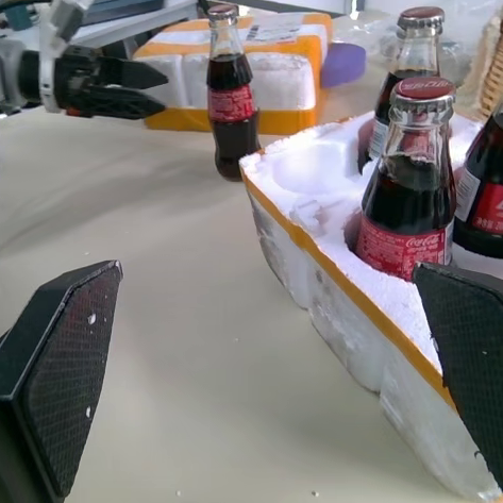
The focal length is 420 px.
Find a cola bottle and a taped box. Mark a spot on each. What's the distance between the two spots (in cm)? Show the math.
Cola bottle: at (234, 115), depth ≈ 42.7 cm
Taped box: at (305, 184), depth ≈ 31.6 cm
Gap across the image ≈ 9.8 cm
Depth gap = 42.7 − 31.6 = 11.1 cm
Distance = √(gap across the image² + depth gap²) = √(9.8² + 11.1²) = 14.8 cm
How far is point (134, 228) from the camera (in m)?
0.455
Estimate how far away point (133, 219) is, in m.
0.467
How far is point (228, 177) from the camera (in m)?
0.486
